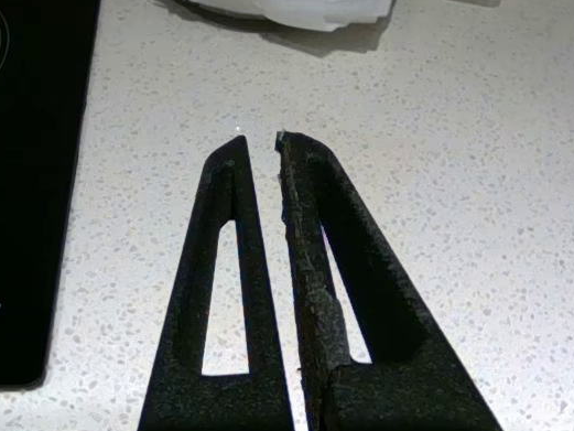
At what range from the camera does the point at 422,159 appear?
17.32 inches

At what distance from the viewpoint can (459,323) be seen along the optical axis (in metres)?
0.37

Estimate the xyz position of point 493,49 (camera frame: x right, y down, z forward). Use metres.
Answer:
(0.143, -0.117, 0.509)

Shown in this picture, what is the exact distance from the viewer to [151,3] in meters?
0.53

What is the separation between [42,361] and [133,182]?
4.84 inches

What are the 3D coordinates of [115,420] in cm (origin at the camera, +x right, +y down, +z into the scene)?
(-8.1, 9.5, 32.6)

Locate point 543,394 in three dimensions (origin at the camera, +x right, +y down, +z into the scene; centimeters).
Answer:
(11.9, 8.4, 34.9)

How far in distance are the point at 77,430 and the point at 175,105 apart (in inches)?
8.73

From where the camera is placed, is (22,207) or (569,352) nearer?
(569,352)

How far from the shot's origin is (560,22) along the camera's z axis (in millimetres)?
533

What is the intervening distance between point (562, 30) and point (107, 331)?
1.274 ft

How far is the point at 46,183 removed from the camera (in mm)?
409

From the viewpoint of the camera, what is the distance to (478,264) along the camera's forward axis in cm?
39.3

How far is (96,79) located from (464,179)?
0.25 metres

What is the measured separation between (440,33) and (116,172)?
0.26 m

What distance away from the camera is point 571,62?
1.653 ft

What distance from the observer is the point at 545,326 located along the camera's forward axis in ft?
1.22

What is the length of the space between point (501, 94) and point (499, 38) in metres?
0.06

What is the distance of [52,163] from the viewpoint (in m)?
0.42

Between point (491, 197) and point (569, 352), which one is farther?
point (491, 197)
